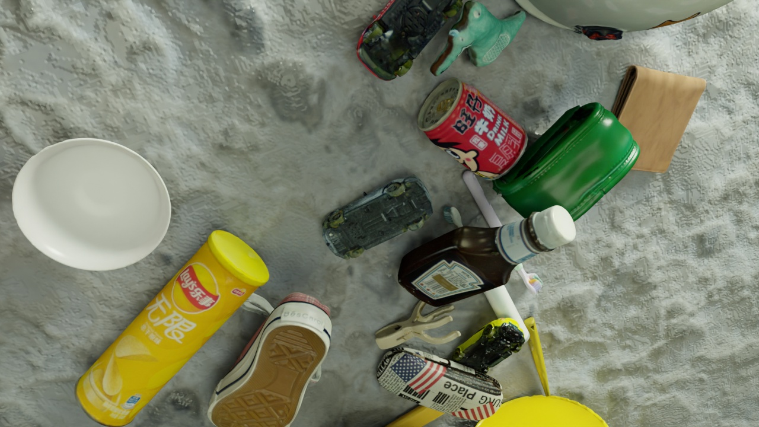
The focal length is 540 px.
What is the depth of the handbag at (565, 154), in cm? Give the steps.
Endpoints: (520, 214), (619, 121)
Actual size ~ 13.8 cm
Size in pixels = sqrt((619 - 520)**2 + (214 - 121)**2) = 136 px
Depth = focal length * actual size / size in pixels = 540 * 13.8 / 136 = 54.8 cm
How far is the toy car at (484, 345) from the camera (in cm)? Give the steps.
Endpoints: (458, 362), (517, 322)
Actual size ~ 8.9 cm
Size in pixels = sqrt((517 - 458)**2 + (362 - 322)**2) = 71 px
Depth = focal length * actual size / size in pixels = 540 * 8.9 / 71 = 67.7 cm
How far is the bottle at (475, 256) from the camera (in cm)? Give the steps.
Endpoints: (399, 283), (574, 224)
Actual size ~ 18.8 cm
Size in pixels = sqrt((574 - 399)**2 + (283 - 224)**2) = 185 px
Depth = focal length * actual size / size in pixels = 540 * 18.8 / 185 = 54.9 cm
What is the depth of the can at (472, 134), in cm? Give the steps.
Endpoints: (427, 95), (517, 161)
Actual size ~ 11.1 cm
Size in pixels = sqrt((517 - 427)**2 + (161 - 95)**2) = 112 px
Depth = focal length * actual size / size in pixels = 540 * 11.1 / 112 = 53.5 cm
